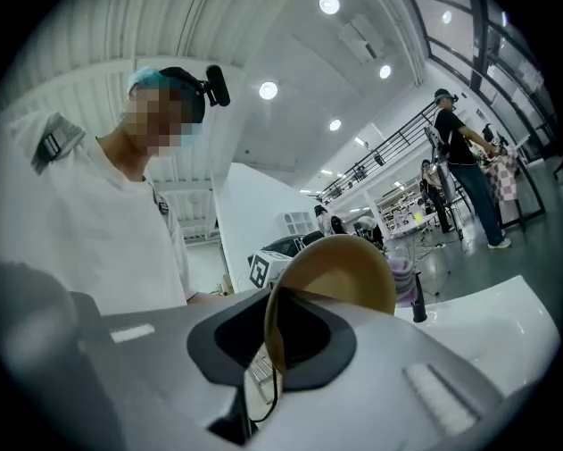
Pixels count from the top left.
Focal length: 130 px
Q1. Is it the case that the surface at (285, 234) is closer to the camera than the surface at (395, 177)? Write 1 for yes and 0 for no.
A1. 1

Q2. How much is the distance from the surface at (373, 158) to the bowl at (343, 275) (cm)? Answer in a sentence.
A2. The actual distance between the surface at (373, 158) and the bowl at (343, 275) is close to 653 centimeters.

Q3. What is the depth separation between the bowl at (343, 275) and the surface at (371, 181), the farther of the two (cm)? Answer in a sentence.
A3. From the viewpoint, the surface at (371, 181) is farther than the bowl at (343, 275) by approximately 450 centimeters.

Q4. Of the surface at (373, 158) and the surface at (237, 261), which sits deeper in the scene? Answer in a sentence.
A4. Between the surface at (373, 158) and the surface at (237, 261), the one lying at greater depth is the surface at (373, 158).

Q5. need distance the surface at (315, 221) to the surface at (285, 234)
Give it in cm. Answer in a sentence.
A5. In the real scene, the surface at (315, 221) and the surface at (285, 234) are separated by 113 centimeters, point to point.

